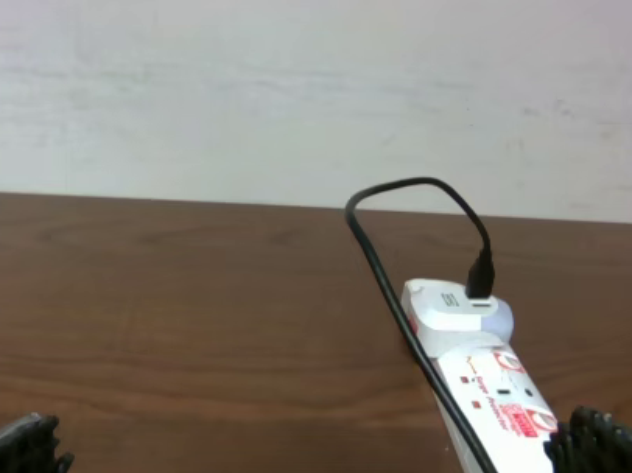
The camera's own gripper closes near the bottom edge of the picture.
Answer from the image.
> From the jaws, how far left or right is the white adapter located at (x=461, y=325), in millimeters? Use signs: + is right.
113
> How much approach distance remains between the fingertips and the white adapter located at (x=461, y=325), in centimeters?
23.3
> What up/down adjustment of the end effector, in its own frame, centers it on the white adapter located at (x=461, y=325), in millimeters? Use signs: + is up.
-104
